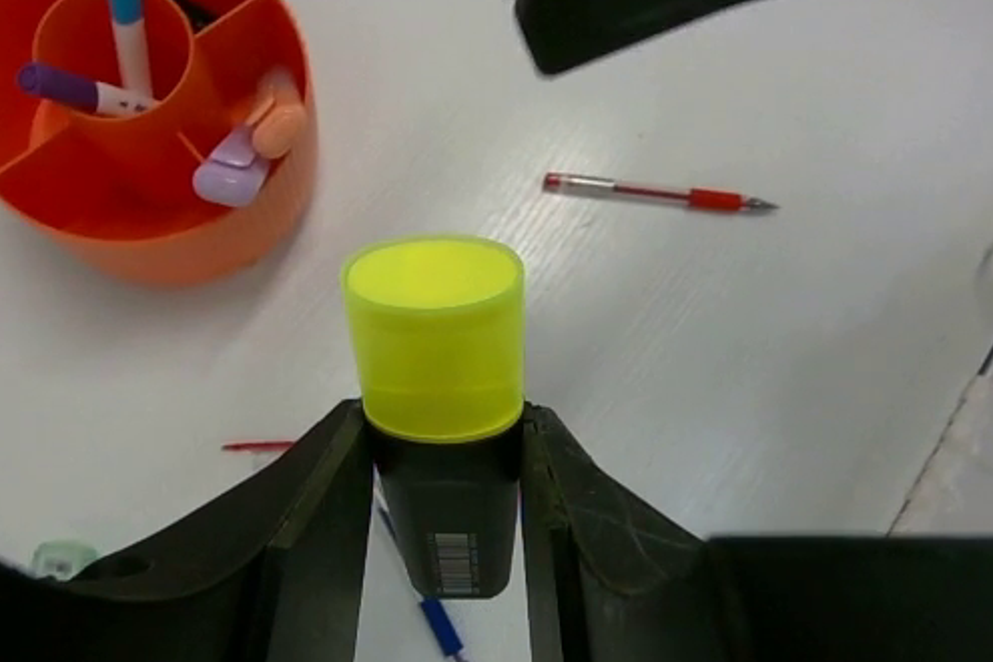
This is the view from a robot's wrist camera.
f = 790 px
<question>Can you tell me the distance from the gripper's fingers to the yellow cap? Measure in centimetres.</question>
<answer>About 4.8 centimeters.</answer>
